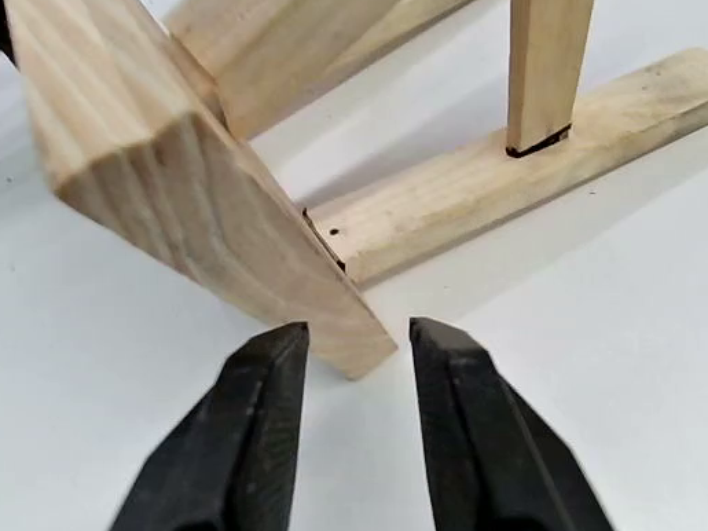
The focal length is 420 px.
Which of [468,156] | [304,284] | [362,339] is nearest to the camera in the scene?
[304,284]

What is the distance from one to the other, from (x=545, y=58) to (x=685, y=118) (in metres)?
0.08

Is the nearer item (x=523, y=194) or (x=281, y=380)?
(x=281, y=380)

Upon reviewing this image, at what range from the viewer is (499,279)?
177mm

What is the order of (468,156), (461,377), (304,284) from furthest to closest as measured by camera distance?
(468,156) > (304,284) > (461,377)

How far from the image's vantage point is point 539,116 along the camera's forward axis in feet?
0.58

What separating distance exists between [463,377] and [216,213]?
5.5 centimetres

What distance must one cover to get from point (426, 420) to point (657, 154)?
186 mm

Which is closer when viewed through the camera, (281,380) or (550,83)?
(281,380)

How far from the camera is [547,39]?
0.16 meters

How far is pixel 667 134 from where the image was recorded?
0.612ft

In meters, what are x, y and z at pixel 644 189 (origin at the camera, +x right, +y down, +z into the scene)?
(0.129, -0.034, 0.183)

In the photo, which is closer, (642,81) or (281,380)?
(281,380)

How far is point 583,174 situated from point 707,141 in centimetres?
6.0

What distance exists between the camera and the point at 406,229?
6.93 inches

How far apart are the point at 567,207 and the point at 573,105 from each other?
4.9cm

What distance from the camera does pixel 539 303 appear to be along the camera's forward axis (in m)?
0.17

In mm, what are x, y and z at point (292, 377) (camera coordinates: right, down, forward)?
(-12, 22, 82)

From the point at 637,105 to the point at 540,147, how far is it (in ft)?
0.16

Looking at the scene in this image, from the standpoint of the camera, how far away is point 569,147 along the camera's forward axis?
0.18 metres

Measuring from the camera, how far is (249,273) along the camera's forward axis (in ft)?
0.31

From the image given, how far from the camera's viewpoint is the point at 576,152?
0.18 metres

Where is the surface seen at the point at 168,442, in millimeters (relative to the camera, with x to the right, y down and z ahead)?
(-27, 26, 62)
